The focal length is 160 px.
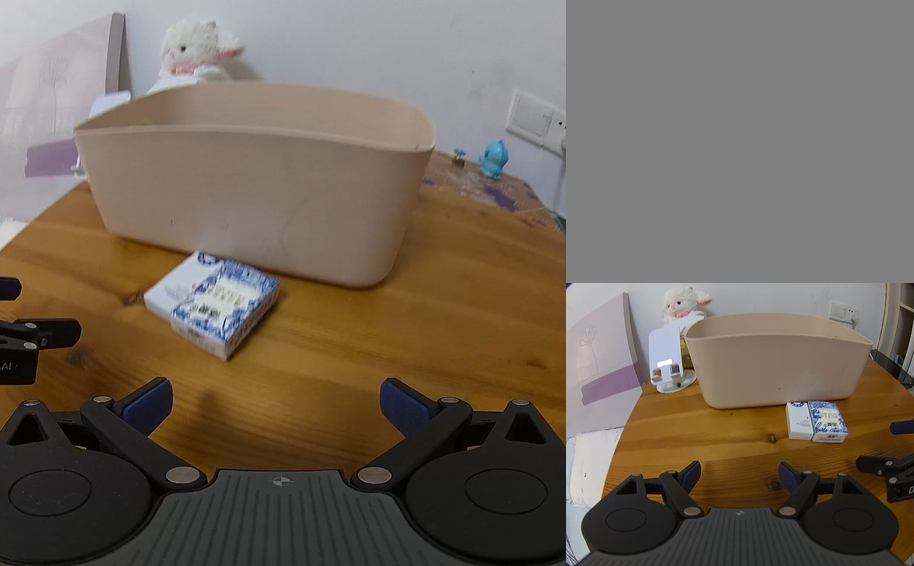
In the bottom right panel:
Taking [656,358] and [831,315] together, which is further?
[831,315]

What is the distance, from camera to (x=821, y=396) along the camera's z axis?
232mm

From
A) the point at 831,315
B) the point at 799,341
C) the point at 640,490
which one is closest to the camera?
the point at 640,490

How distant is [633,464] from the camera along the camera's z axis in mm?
190

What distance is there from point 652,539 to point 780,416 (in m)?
0.224

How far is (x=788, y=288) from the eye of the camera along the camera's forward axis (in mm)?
424

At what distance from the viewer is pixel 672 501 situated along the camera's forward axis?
0.067 meters

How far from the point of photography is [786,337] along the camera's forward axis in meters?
0.155

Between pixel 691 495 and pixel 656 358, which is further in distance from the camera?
pixel 656 358

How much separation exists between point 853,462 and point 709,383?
0.218m

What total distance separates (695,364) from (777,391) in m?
0.115

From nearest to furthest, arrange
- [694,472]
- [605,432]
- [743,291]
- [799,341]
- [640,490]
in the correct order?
[640,490]
[694,472]
[799,341]
[743,291]
[605,432]

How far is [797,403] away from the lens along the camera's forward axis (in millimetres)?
233

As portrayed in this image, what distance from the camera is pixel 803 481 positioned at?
0.287 feet

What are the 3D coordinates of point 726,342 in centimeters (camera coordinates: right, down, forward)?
(-1.5, -8.9, 16.0)

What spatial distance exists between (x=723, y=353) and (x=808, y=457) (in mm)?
159

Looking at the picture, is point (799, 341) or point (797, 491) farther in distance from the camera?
point (799, 341)

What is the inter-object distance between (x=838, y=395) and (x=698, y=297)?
46.7 cm

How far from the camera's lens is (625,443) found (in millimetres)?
219

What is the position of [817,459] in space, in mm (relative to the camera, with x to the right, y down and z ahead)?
(94, 42, 181)

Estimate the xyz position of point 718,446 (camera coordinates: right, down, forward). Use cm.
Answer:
(-2.9, 2.7, 20.6)

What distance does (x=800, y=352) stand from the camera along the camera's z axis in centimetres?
16.9

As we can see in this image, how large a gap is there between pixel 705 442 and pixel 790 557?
0.187 metres
